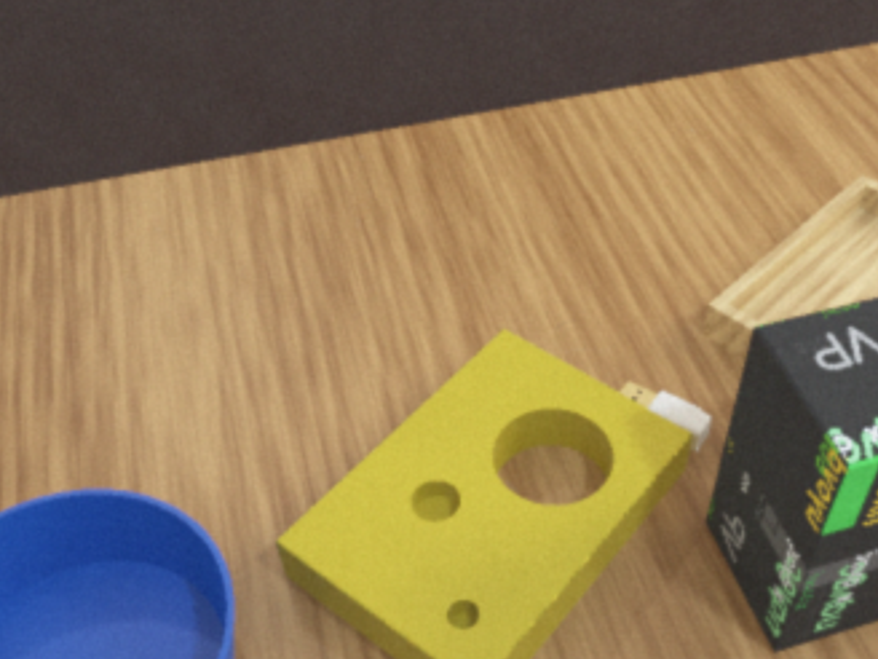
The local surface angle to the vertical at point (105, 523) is 11°.
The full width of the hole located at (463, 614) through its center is 1 cm.
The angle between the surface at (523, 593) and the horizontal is 0°.
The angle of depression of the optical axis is 46°.
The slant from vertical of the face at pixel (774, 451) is 0°.
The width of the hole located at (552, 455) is 4 cm.
